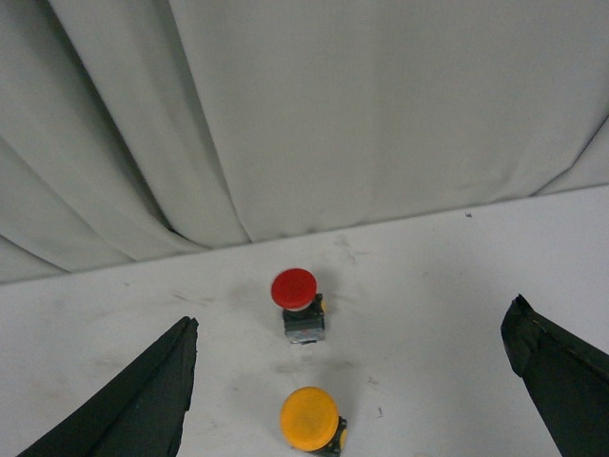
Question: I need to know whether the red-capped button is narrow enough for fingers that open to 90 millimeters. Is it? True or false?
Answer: true

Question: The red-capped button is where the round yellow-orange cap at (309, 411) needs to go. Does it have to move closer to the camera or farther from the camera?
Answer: farther

